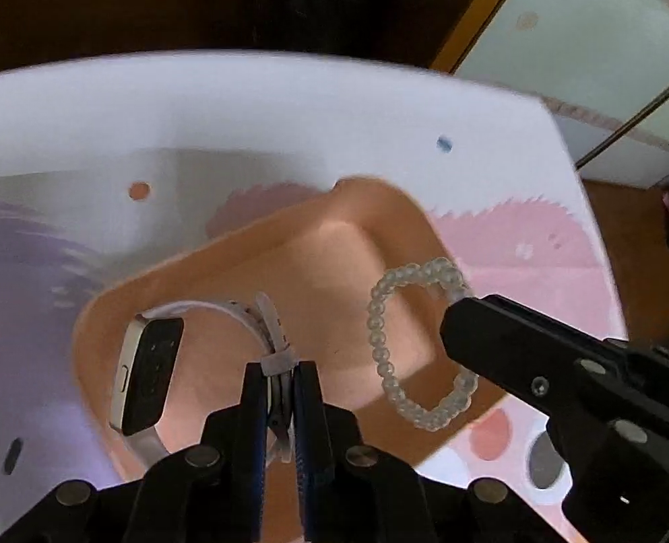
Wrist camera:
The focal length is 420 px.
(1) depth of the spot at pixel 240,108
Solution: Its depth is about 9.8 in.
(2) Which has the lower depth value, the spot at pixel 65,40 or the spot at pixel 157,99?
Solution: The spot at pixel 157,99 sits closer.
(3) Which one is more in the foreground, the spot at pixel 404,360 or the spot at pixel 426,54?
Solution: It looks like the spot at pixel 404,360 is nearer.
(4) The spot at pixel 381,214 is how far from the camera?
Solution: The camera is 8.8 in from the spot at pixel 381,214.
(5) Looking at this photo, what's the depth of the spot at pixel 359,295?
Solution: Close to 9.0 in.
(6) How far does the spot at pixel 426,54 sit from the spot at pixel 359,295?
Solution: That's roughly 26.9 in.
